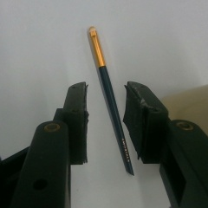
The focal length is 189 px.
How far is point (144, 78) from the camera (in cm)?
19.9
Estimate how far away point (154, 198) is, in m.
0.19
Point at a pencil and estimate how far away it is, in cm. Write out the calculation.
Location: (109, 91)
Opposite edges: (90, 27), (130, 173)
Apparent size = √((130 - 90)² + (173 - 27)²) = 151 px
Actual size ≈ 14.9 cm
Depth = focal length · actual size / apparent size = 189 · 14.9 / 151 = 18.6 cm
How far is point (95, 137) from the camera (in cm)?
18.0
